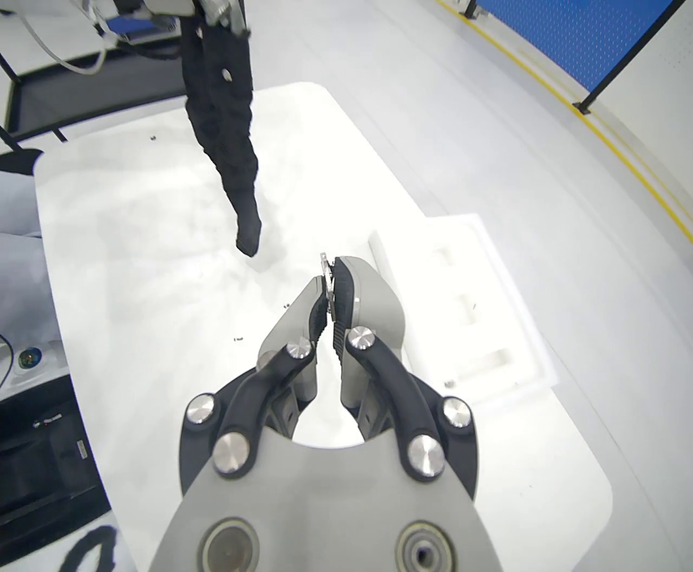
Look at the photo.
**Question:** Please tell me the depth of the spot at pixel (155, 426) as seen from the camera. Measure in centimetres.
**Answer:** 31 cm

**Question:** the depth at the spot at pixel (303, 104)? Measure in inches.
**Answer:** 22 in

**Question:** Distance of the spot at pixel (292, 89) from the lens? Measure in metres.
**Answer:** 0.58 m

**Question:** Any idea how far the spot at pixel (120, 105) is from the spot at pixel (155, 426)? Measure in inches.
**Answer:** 37 in

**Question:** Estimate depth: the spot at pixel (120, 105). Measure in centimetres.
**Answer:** 75 cm

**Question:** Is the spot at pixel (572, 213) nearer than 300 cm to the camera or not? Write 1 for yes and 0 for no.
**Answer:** 1

